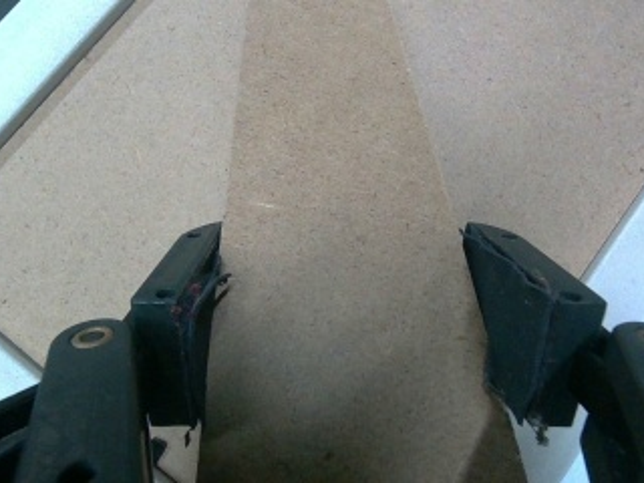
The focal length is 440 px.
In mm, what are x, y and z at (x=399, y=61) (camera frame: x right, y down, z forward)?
(21, -48, 118)

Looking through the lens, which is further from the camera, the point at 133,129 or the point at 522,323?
the point at 133,129

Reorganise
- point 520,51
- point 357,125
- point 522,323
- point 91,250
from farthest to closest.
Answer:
point 520,51
point 91,250
point 357,125
point 522,323

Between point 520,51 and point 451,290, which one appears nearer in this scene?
point 451,290

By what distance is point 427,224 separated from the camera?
95 millimetres

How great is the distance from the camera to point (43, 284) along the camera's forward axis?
0.438 feet

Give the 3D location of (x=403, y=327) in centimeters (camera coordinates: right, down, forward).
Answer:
(1.6, 1.7, 8.7)

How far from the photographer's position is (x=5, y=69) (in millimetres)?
160

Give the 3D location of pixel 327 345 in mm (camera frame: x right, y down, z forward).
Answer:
(1, 20, 85)

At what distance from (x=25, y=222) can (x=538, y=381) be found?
0.162 m

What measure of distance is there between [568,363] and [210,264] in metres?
0.066

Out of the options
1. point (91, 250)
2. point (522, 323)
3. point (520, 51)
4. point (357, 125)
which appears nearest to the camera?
point (522, 323)

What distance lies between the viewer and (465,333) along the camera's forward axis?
87mm

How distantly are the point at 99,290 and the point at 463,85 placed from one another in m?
0.130

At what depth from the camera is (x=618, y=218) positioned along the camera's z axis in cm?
14.8

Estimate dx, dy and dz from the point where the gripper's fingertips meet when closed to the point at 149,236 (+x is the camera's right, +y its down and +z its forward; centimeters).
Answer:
(-5.7, -0.4, 1.5)

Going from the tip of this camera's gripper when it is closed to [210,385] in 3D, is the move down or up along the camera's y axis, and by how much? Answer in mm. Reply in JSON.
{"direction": "down", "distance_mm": 25}

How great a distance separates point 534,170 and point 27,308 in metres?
0.163

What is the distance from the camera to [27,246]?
144mm

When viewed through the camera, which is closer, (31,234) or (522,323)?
(522,323)

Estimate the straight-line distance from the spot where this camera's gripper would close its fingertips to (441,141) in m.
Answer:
0.052

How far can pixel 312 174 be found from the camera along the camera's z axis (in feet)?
0.321

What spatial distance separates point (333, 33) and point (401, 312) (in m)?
0.079

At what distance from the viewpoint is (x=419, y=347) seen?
0.086 meters

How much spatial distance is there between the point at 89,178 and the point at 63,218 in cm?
1.6

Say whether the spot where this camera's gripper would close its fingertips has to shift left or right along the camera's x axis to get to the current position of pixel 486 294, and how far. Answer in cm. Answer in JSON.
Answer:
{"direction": "right", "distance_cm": 2.6}

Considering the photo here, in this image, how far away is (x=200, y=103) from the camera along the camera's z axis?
0.450ft
